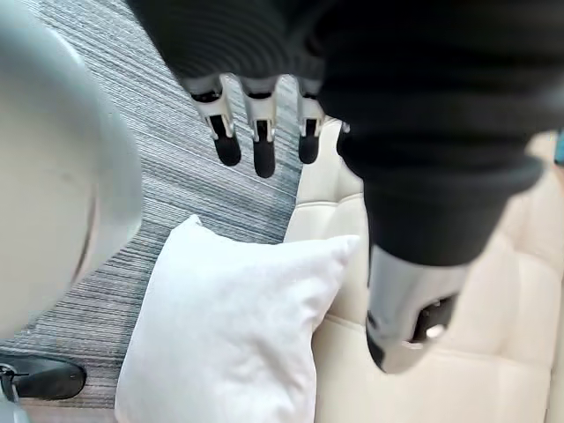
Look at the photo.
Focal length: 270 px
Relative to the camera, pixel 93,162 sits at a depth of 0.11m.
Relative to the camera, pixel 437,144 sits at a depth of 0.05m.
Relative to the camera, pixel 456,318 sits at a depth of 0.37m.
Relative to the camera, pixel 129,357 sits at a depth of 0.44m.
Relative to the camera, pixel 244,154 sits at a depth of 0.66m.
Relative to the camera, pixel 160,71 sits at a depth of 0.58m.
